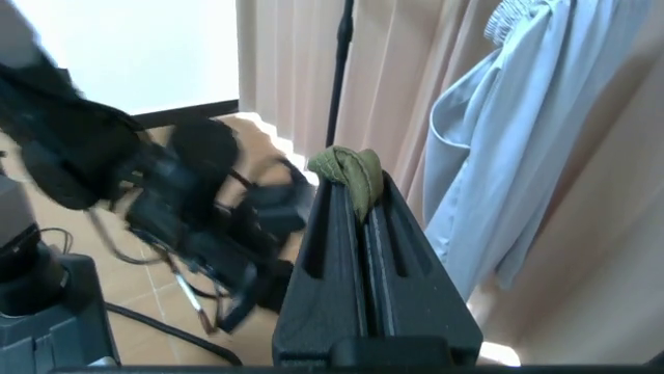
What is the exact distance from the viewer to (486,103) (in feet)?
1.125

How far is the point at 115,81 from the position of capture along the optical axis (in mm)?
1585

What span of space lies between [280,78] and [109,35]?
32.47 inches

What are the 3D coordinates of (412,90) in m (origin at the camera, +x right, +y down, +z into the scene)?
(0.216, -0.258, 0.879)

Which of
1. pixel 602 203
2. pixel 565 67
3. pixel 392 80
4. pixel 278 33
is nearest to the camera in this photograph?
pixel 565 67

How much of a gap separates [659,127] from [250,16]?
4.257 feet

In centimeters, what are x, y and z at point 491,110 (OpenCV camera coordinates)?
(16.5, -8.0, 34.1)

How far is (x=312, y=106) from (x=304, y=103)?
1.99 inches

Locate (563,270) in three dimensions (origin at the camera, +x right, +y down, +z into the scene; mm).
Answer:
(539, 187, 765)

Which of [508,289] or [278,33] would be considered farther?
[278,33]

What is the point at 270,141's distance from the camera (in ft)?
5.280

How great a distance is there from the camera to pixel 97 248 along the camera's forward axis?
1144 mm

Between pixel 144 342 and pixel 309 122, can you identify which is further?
pixel 309 122

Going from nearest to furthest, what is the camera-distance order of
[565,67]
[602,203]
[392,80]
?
[565,67]
[602,203]
[392,80]

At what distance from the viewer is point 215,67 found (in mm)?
1769

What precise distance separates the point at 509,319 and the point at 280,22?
1204 mm

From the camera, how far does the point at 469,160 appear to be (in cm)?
37.1

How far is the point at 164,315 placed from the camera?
985 millimetres

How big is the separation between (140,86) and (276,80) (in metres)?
0.786

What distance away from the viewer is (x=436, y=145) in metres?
0.390

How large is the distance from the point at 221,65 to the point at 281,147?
0.630m

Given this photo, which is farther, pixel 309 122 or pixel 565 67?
pixel 309 122

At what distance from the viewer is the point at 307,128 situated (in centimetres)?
132.1
